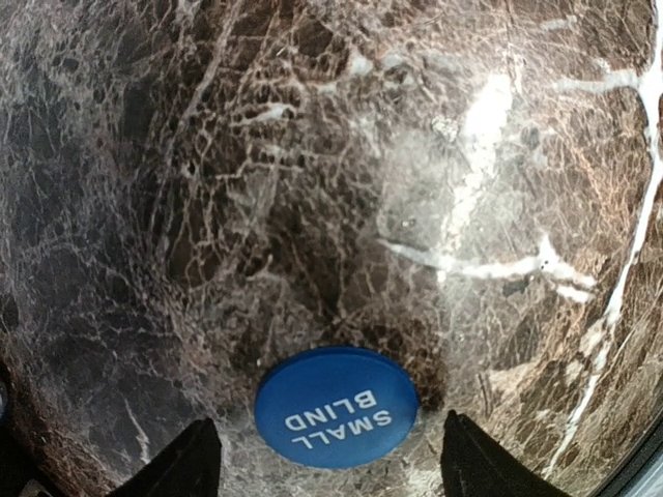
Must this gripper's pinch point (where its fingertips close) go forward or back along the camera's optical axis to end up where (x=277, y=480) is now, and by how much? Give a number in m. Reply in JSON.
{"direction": "forward", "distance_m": 0.019}

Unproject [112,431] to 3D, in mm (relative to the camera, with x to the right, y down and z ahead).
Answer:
(-78, 68, 105)

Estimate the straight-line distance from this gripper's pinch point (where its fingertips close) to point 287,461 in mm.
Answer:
28

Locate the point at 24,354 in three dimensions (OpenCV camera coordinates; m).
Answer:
(-0.110, 0.039, 0.095)

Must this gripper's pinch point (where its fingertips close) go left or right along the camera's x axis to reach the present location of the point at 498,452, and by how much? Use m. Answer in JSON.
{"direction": "right", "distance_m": 0.038}

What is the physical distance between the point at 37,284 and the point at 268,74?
0.093 metres

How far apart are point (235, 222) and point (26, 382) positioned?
0.114 m

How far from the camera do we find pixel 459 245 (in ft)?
0.275

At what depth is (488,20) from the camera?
0.066 m

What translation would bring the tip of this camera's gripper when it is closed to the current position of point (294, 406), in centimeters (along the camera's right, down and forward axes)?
(-1.0, -1.0, 0.1)

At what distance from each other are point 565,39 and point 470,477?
11.5 centimetres

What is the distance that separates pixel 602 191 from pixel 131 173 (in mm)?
127

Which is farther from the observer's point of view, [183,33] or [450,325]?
[450,325]

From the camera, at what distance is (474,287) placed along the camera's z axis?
0.088m

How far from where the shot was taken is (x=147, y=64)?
0.226 ft

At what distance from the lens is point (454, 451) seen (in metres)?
0.082

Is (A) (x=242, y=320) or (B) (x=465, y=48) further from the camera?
(A) (x=242, y=320)

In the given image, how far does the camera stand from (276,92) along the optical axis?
0.237 feet

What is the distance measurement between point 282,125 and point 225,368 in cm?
6.6

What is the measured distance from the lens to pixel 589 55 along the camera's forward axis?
67 millimetres

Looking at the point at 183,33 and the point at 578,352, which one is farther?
the point at 578,352

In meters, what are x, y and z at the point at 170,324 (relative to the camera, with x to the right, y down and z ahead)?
(-0.042, 0.020, 0.090)

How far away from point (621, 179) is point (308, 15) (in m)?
0.097

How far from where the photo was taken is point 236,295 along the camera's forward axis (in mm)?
87

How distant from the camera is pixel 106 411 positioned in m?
0.102
